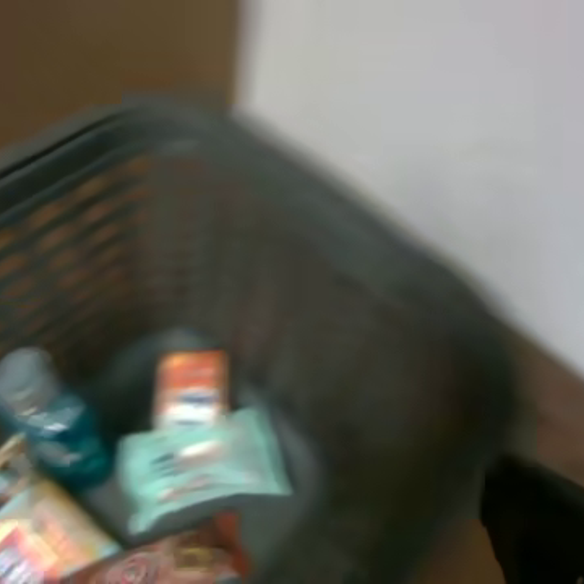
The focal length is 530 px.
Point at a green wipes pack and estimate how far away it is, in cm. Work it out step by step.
Pixel: (195, 464)
Edges: (124, 486), (278, 447)
Span in the image = √((278 − 124)² + (486 − 447)²) = 159 px
Actual span ≈ 13.2 cm
Distance from the camera = focal length × actual span / span in the image = 530 × 13.2 / 159 = 44.0 cm
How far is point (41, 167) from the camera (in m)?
0.312
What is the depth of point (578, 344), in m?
0.547
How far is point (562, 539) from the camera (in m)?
0.072
